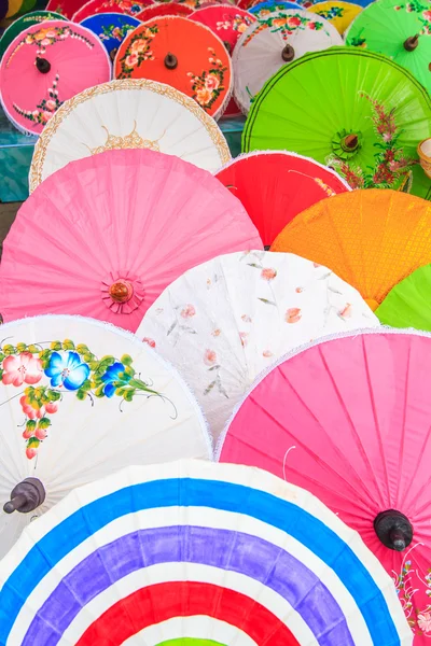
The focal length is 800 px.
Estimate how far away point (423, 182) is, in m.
3.793
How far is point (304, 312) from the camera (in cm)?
261.1
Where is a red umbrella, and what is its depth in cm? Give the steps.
Pixel: (278, 187)
Edges: (224, 185), (348, 186)
Size in pixels = sqrt((348 - 224)^2 + (186 - 185)^2) = 124 px
Actual size ≈ 51.0 cm
Depth = focal length * actual size / size in pixels = 800 * 51.0 / 124 = 329.0 cm
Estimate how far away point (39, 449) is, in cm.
232.7
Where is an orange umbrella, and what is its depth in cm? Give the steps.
Pixel: (179, 60)
Edges: (125, 38), (231, 82)
Size in pixels = sqrt((231 - 125)^2 + (82 - 38)^2) = 115 px
Actual size ≈ 58.8 cm
Depth = focal length * actual size / size in pixels = 800 * 58.8 / 115 = 409.0 cm
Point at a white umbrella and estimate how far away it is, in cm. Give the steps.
Pixel: (246, 320)
Edges: (160, 352), (349, 285)
Size in pixels = sqrt((349 - 160)^2 + (352 - 285)^2) = 201 px
Actual size ≈ 66.0 cm
Depth = focal length * actual size / size in pixels = 800 * 66.0 / 201 = 262.7 cm
